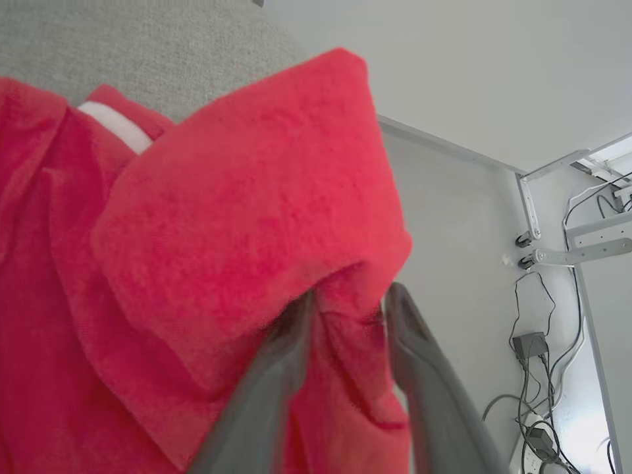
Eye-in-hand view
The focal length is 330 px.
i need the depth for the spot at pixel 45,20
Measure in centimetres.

20 cm

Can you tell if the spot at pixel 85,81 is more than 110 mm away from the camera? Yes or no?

yes

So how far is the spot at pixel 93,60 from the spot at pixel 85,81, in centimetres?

2 cm

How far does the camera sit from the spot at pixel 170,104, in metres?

0.23 m

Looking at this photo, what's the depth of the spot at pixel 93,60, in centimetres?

21 cm

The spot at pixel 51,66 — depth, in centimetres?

19 cm

